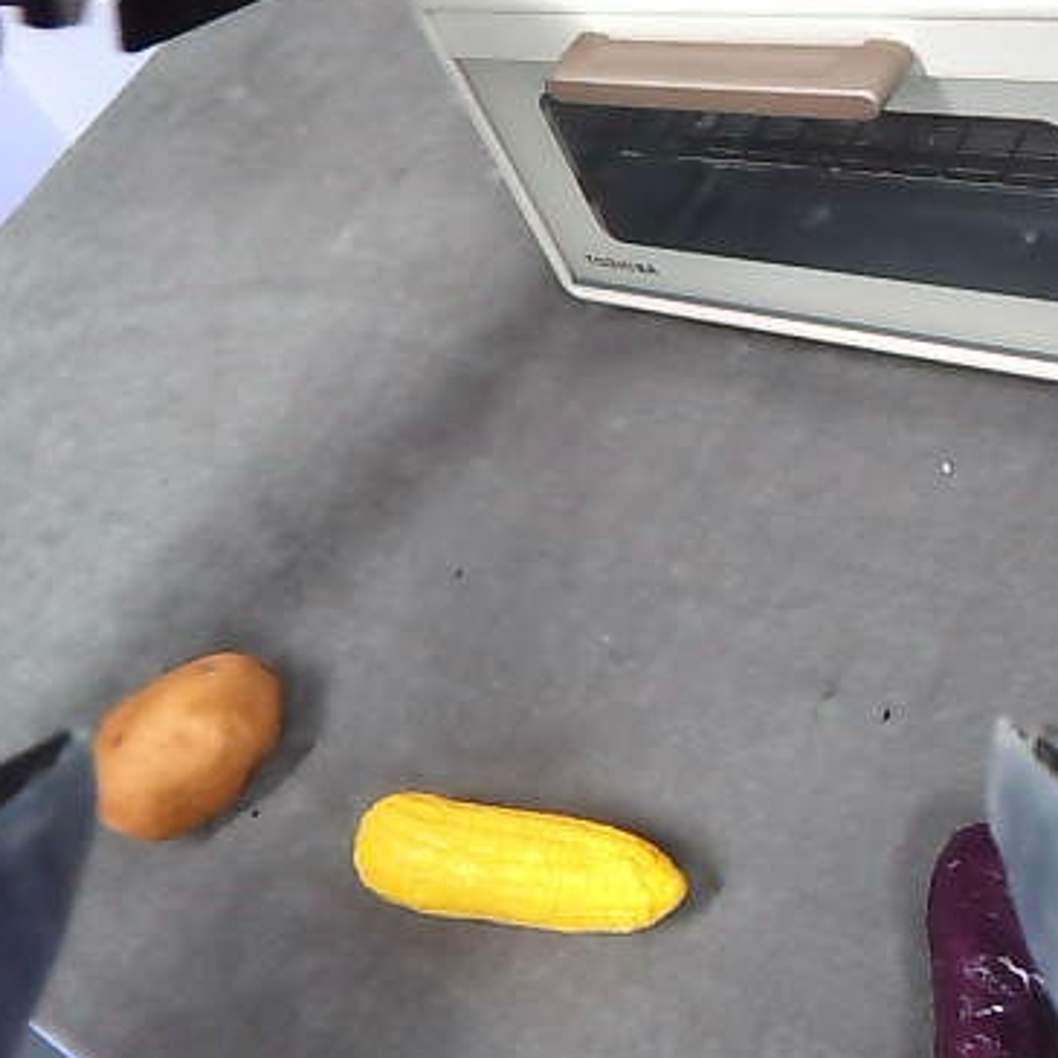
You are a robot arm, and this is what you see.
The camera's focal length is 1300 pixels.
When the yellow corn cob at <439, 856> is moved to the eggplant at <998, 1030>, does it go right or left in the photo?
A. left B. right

B. right

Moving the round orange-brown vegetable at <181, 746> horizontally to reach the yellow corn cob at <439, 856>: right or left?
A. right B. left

A. right

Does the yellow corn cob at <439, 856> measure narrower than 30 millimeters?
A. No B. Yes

A. No

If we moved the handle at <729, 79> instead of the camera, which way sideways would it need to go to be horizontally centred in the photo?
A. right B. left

B. left

